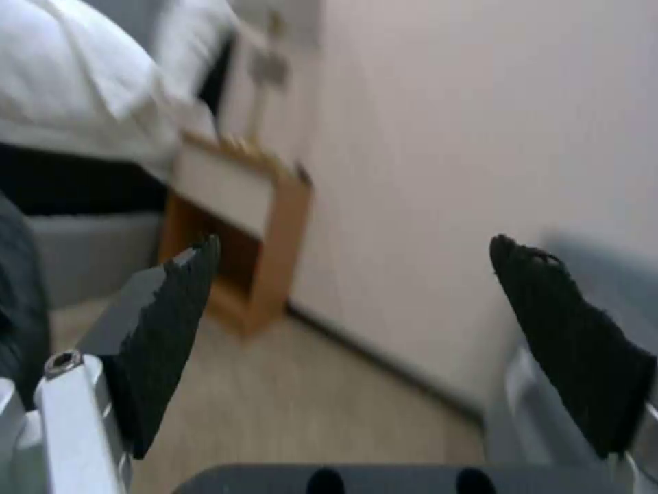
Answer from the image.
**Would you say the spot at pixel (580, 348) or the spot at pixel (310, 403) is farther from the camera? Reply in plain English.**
I think the spot at pixel (310, 403).

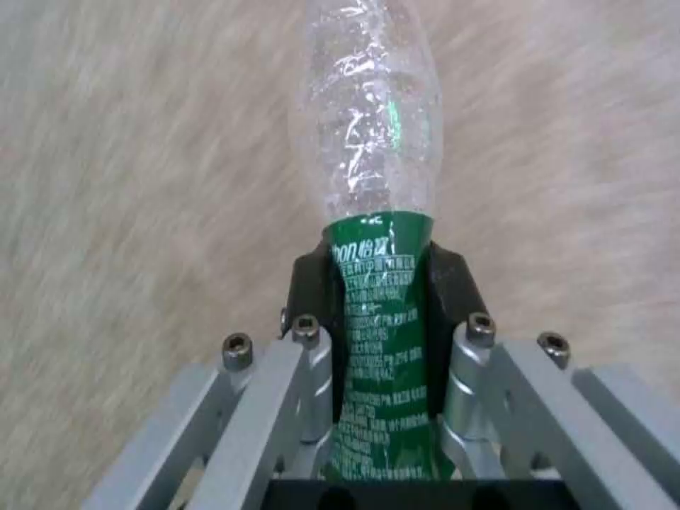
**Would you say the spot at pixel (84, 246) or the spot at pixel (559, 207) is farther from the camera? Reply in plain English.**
I think the spot at pixel (559, 207).

